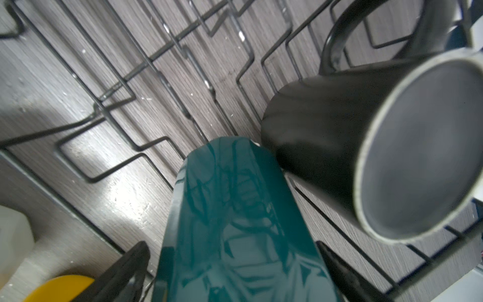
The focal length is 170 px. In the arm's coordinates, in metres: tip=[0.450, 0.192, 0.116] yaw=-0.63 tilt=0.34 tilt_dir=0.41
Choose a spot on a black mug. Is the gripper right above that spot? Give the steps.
Black mug: at (373, 131)
Spot straight below the gripper: (218, 185)
Gap right in the picture ≈ 0.048 m
Gap up in the picture ≈ 0.063 m
Picture right, in the arm's axes = (cos(yaw), sin(yaw)) = (cos(-0.63), sin(-0.63)) = (0.808, -0.589)
Picture up, in the arm's axes = (-sin(yaw), cos(yaw)) = (0.589, 0.808)
Move = gap right × picture right + gap up × picture up = 0.048 × (0.808, -0.589) + 0.063 × (0.589, 0.808) = (0.076, 0.023) m
New position = tip + move = (0.450, 0.192) + (0.076, 0.023) = (0.526, 0.215) m
Length of the move = √(0.076² + 0.023²) = 0.079 m
Lined up (within 0.02 m)? 0.079 ≥ 0.02, so no
